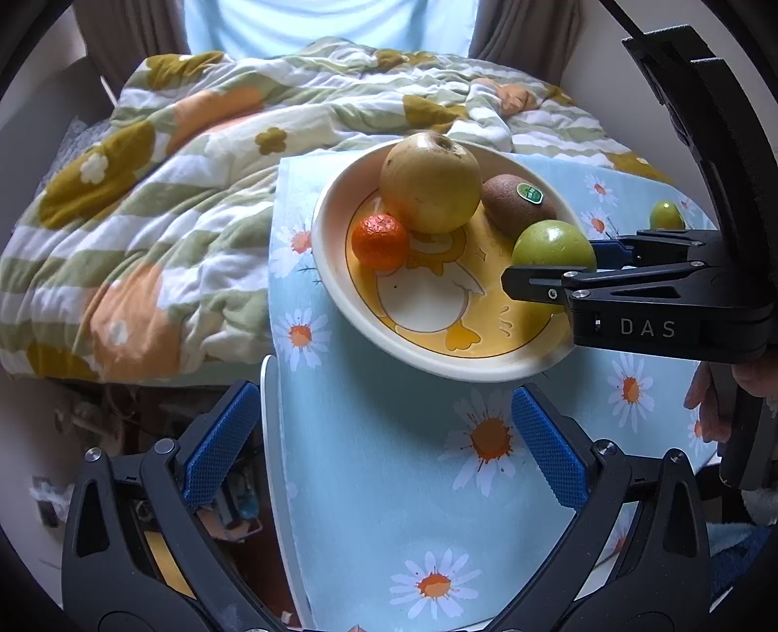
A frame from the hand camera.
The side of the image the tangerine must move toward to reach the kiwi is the right.
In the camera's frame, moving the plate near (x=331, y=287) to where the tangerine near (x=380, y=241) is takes 1.0 inches to the right, 1.1 inches up and 0.6 inches forward.
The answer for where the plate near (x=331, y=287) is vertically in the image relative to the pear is down.
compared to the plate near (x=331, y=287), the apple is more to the right in this shot.
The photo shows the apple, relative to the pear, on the right.
